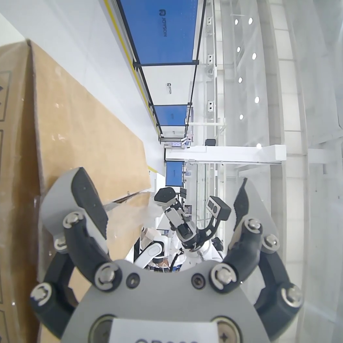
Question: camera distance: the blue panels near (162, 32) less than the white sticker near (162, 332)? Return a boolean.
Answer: False

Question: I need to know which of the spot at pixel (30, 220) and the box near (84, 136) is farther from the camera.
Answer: The box near (84, 136).

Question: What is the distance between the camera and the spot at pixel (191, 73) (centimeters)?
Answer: 309.3 cm.

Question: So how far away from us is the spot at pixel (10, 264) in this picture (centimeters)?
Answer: 8.3 cm.

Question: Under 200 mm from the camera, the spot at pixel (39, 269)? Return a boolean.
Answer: True

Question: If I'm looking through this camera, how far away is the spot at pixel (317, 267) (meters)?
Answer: 3.452 m.

